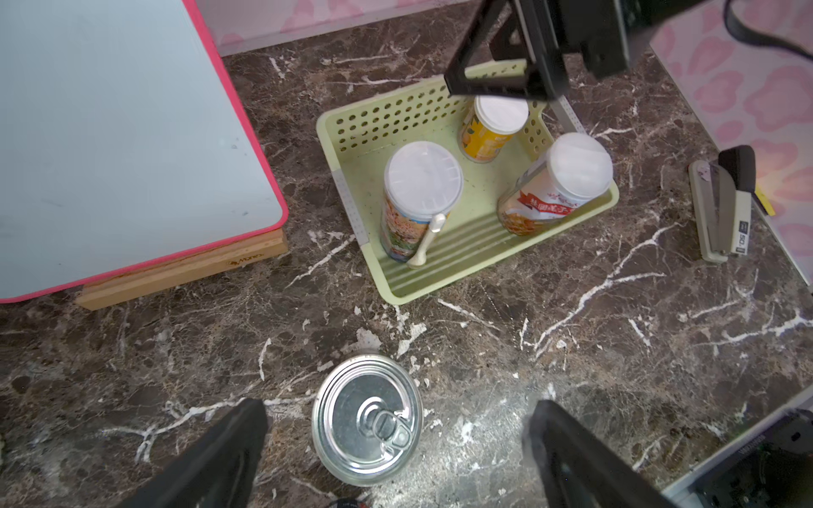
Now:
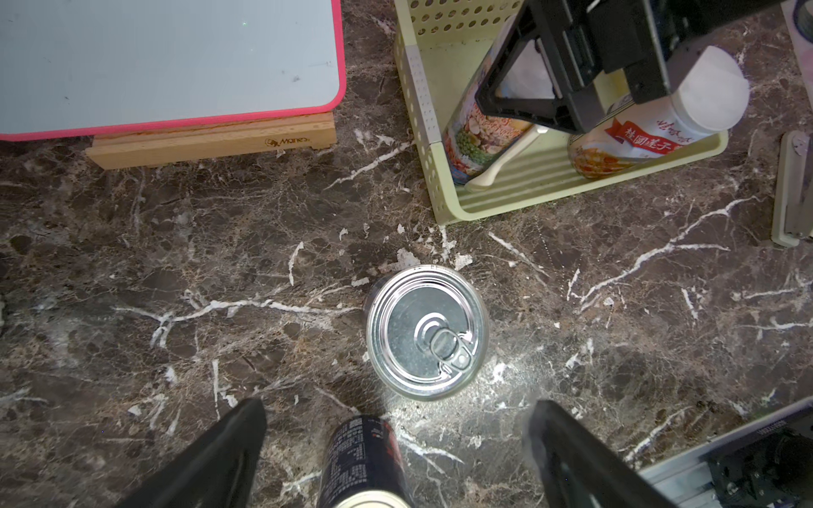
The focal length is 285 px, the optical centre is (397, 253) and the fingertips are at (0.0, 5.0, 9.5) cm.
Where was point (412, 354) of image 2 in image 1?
[356, 440]
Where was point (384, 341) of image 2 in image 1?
[330, 432]
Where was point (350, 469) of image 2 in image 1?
out of view
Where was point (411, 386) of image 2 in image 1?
[358, 471]
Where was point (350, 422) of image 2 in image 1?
out of view
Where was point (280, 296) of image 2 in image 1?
[253, 392]
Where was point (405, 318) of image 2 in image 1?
[347, 407]
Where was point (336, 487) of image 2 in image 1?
out of view
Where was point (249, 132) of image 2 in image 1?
[211, 259]
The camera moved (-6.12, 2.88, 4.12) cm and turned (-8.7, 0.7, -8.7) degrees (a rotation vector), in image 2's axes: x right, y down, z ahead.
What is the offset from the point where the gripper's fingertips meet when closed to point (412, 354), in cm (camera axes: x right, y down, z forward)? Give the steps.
Same point in image 1: (356, 440)
Lens distortion: small
Corrected for the turn = (356, 440) rotated by (8.7, -0.7, 8.7) degrees = (333, 376)
Shift in x = 333 − 412 = -79 px
Pixels from centre = 333 − 397 = -64 px
Depth = (focal length × move right − pixels from centre × move ahead) ÷ shift = (285 × (-6.12) − (-64) × 4.12) ÷ (-79) = (-1744.2 − (-263.68)) ÷ (-79) = -1480.52 ÷ (-79) = 18.7 cm
Right of the camera ≈ 1.0 cm
Down from the camera ≈ 6.2 cm
Offset = (right, down, depth) − fingertips = (1.0, 6.2, 18.7) − (0.0, 5.0, 9.5) = (1.0, 1.2, 9.2) cm
If I closed now, would that point be between the fingertips? no
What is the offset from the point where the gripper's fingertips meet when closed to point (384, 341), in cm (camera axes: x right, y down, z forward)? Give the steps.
Same point in image 1: (330, 432)
Lens distortion: small
Corrected for the turn = (330, 432) rotated by (8.7, -0.7, 8.7) degrees = (310, 366)
Shift in x = 310 − 384 = -74 px
Pixels from centre = 310 − 397 = -87 px
Depth = (focal length × move right − pixels from centre × move ahead) ÷ shift = (285 × (-6.12) − (-87) × 4.12) ÷ (-74) = (-1744.2 − (-358.44)) ÷ (-74) = -1385.76 ÷ (-74) = 18.7 cm
Right of the camera ≈ -0.8 cm
Down from the camera ≈ 5.4 cm
Offset = (right, down, depth) − fingertips = (-0.8, 5.4, 18.7) − (0.0, 5.0, 9.5) = (-0.8, 0.4, 9.2) cm
If I closed now, would that point be between the fingertips? no
